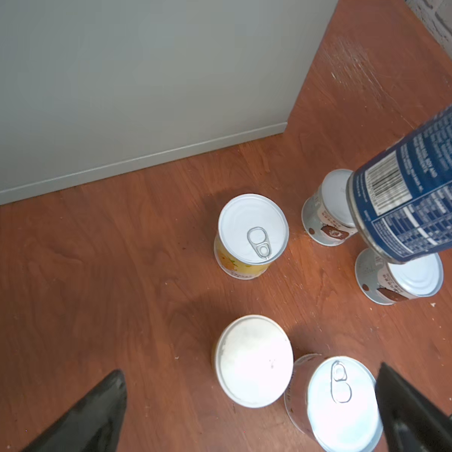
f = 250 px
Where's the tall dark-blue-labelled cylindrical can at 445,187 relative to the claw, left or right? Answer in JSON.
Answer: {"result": "right"}
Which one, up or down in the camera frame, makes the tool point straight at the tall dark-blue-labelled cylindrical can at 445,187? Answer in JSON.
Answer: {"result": "up"}
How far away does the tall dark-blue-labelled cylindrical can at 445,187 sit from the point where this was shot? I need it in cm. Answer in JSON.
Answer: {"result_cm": 15.0}
